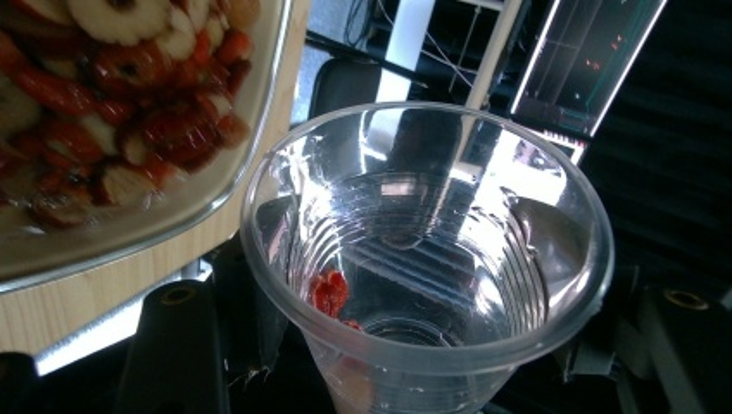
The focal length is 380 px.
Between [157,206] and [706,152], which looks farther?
[706,152]

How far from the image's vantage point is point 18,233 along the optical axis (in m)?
0.104

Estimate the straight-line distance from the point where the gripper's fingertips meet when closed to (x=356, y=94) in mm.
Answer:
1008

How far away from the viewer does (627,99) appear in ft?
6.077

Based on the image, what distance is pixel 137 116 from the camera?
0.095m

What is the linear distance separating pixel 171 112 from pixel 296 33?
343 millimetres

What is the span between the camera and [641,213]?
203.6 cm

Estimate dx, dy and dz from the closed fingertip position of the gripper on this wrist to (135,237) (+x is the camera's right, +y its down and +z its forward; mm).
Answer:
(-91, 4, 21)

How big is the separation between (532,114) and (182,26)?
190.7 centimetres

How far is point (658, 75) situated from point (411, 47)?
47.05 inches

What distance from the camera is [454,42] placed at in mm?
1767

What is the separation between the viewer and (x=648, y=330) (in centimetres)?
6.4

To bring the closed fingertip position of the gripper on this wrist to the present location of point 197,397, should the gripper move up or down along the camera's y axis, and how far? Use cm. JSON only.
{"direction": "down", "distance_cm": 1.9}

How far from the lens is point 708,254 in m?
2.012

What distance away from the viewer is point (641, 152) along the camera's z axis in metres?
1.928

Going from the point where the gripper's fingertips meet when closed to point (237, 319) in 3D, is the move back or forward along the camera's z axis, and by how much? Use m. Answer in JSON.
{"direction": "back", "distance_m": 0.037}

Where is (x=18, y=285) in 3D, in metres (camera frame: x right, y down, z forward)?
(-0.095, 0.022, 0.102)

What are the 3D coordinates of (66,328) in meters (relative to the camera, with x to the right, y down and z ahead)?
(-0.222, 0.091, 0.277)

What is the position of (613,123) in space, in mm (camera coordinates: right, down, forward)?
(1274, -428, 1911)

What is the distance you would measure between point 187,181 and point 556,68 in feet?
6.234

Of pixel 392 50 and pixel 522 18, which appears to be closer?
pixel 522 18

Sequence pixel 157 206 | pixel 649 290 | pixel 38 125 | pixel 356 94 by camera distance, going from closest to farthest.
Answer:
pixel 649 290, pixel 38 125, pixel 157 206, pixel 356 94

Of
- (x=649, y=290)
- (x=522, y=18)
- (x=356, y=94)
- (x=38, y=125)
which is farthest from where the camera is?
(x=522, y=18)

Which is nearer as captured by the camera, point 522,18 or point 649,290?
point 649,290

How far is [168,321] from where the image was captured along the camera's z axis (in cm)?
6.2

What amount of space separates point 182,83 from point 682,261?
105.99 inches

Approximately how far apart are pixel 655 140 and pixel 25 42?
239.8 cm
